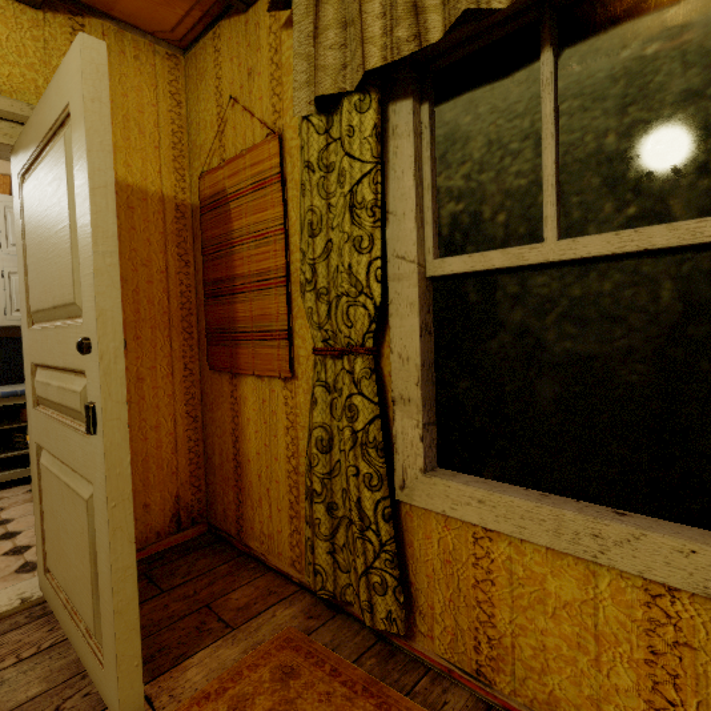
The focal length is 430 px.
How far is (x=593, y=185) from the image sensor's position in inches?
47.1

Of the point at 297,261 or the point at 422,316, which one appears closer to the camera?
the point at 422,316

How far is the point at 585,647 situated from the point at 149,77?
125 inches

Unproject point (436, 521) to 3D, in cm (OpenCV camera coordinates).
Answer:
(28, 58, 153)

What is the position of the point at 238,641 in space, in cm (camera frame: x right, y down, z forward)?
(-47, 114, 174)

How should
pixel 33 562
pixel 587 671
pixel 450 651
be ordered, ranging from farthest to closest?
pixel 33 562, pixel 450 651, pixel 587 671

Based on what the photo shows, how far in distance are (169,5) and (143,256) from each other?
1.28 metres

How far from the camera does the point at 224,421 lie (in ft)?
8.02

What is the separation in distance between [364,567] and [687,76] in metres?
1.74

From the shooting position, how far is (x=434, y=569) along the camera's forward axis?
155 centimetres

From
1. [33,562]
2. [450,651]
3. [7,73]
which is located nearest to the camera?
[450,651]

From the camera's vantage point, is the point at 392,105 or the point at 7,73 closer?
the point at 392,105

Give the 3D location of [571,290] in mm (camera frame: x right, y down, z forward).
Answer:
(629, -191, 1257)

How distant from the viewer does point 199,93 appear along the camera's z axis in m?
2.38

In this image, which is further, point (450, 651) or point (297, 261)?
point (297, 261)

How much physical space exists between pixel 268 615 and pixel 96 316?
4.78 feet

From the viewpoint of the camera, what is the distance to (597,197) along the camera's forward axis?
3.91 feet

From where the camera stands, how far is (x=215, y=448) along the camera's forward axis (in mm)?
2538

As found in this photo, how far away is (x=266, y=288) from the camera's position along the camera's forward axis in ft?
6.67

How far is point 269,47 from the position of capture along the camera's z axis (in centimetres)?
193

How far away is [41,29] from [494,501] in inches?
112

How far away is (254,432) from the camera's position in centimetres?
224

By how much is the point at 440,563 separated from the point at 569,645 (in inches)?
16.7
